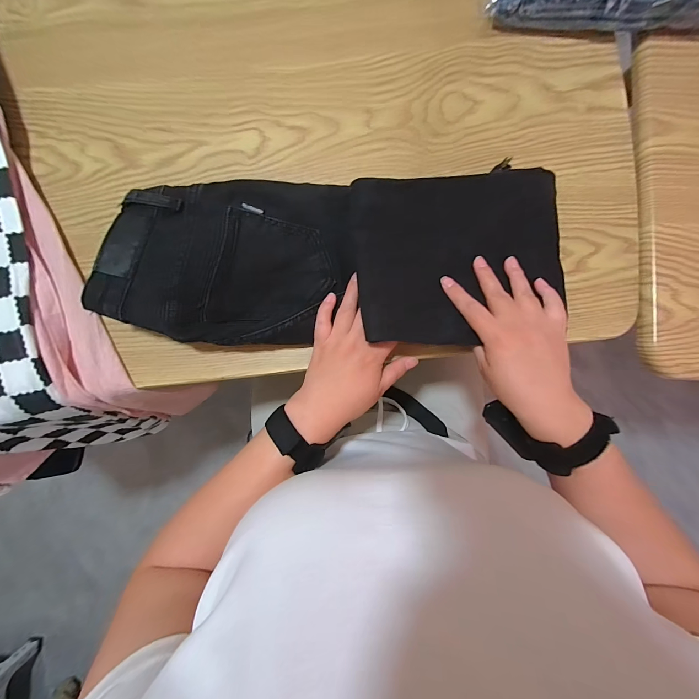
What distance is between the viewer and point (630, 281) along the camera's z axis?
34.3 cm

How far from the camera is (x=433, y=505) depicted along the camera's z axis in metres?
0.21

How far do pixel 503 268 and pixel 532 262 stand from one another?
2.9 cm

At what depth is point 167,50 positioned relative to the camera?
0.37 metres

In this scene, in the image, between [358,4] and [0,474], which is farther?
[0,474]

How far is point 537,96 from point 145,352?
0.53 meters

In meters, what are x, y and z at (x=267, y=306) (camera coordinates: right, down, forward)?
(-0.087, -0.046, 0.329)

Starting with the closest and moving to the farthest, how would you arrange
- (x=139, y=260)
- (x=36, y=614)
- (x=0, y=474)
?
(x=139, y=260), (x=0, y=474), (x=36, y=614)

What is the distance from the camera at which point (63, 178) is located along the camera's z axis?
35.9 cm

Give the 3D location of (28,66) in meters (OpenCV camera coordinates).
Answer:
(-0.383, -0.338, 0.372)

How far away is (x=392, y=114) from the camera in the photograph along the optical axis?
0.36 meters

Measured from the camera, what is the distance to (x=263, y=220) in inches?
12.89

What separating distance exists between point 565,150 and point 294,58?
0.33 meters

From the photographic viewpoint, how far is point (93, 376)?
340 mm

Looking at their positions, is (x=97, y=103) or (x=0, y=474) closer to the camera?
(x=97, y=103)

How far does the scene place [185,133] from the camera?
361 millimetres

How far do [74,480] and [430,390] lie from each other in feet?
3.92

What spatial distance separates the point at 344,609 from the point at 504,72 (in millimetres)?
524

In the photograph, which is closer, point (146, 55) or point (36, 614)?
point (146, 55)

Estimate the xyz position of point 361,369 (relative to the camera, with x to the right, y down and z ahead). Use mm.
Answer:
(12, 20, 302)

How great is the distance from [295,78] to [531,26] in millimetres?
273

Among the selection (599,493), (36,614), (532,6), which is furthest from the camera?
(36,614)

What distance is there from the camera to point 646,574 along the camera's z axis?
0.834 feet
